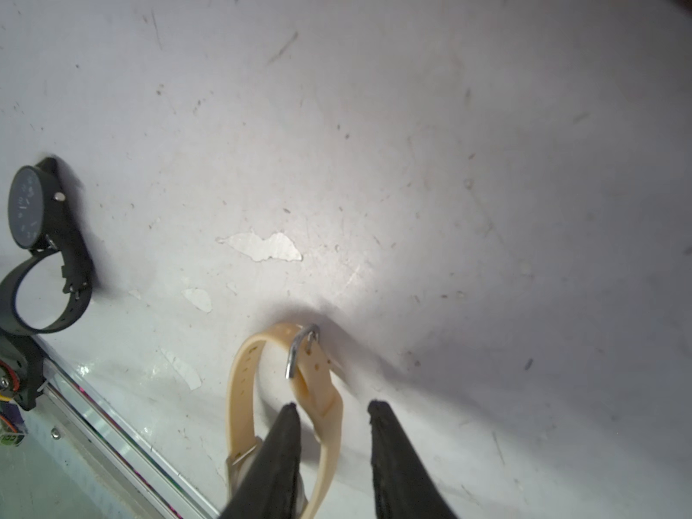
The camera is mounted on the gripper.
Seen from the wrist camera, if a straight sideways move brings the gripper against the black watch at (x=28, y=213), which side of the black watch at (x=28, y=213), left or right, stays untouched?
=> left
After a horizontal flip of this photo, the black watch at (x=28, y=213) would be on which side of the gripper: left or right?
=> right
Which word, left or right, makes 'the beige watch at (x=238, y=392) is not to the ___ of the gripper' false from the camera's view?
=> left
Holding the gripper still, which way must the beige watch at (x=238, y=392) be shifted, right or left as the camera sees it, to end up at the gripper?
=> right
